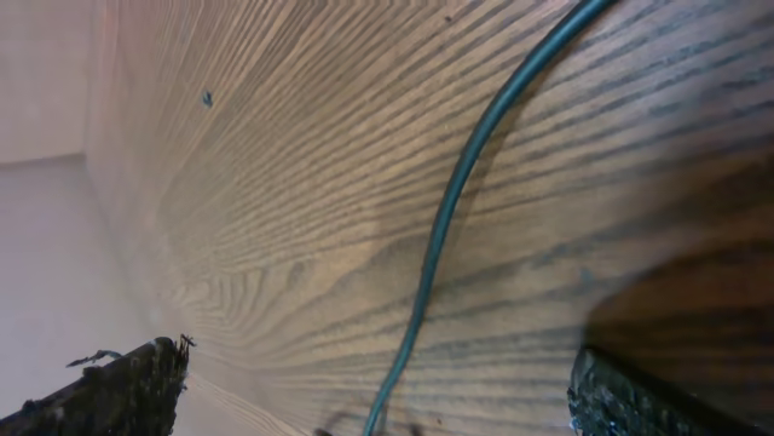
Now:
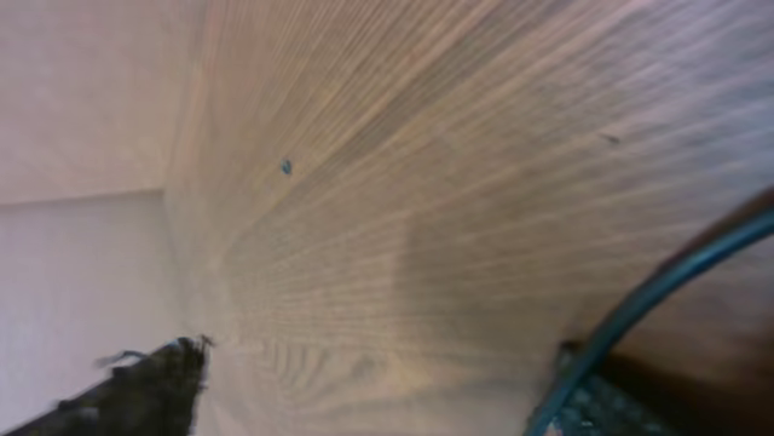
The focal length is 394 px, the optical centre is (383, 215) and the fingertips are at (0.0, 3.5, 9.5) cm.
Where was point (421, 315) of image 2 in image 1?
[335, 209]
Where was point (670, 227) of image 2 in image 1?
[488, 80]
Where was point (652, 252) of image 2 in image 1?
[480, 103]
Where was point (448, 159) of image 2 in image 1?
[338, 58]
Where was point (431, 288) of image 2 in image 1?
[338, 182]
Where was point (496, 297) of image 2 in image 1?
[385, 171]
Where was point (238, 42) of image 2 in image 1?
out of view
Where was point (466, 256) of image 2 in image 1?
[360, 144]
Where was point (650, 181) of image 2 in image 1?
[473, 46]
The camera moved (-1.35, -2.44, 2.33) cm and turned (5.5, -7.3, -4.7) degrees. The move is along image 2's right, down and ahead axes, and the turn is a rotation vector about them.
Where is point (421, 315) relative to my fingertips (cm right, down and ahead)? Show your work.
Same point in image 1: (335, 209)
Lens distortion: small
With the camera's turn undone = (335, 209) rotated by (-5.5, 7.3, 4.7) degrees = (384, 245)
Shift in y = 245 - 315 = -70 px
Pixels from centre = 245 - 215 = 30 px
Depth = (focal length · move down - pixels from centre · move ahead) / shift = (394 · (-2.44) - 30 · 2.33) / (-70) = (-961.36 - 69.9) / (-70) = -1031.26 / (-70) = 14.7 cm
Right of the camera = (x - centre x) · depth / focal length = (421 - 383) · 14.7 / 394 = 1.4 cm
Down from the camera = (y - centre y) · depth / focal length = (315 - 215) · 14.7 / 394 = 3.7 cm
Offset = (right, down, depth) - fingertips = (1.4, 3.7, 14.7) - (0.0, 3.5, 9.5) = (1.4, 0.2, 5.2) cm
Is that point where the fingertips would close? no
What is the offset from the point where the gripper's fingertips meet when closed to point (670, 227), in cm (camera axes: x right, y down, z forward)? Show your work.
Same point in image 1: (488, 80)
Lens distortion: small
With the camera's turn undone = (488, 80) rotated by (-5.5, 7.3, 4.7) degrees = (550, 127)
Shift in x = 550 - 670 = -120 px
Pixels from centre = 550 - 383 = 167 px
Depth = (focal length · move right - pixels from centre · move ahead) / shift = (394 · (-1.35) - 167 · 2.33) / (-120) = (-531.9 - 389.11) / (-120) = -921.01 / (-120) = 7.7 cm
Right of the camera = (x - centre x) · depth / focal length = (670 - 383) · 7.7 / 394 = 5.6 cm
Down from the camera = (y - centre y) · depth / focal length = (227 - 215) · 7.7 / 394 = 0.2 cm
Offset = (right, down, depth) - fingertips = (5.6, 0.2, 7.7) - (0.0, 3.5, 9.5) = (5.6, -3.3, -1.8) cm
Is that point where the fingertips would close? no
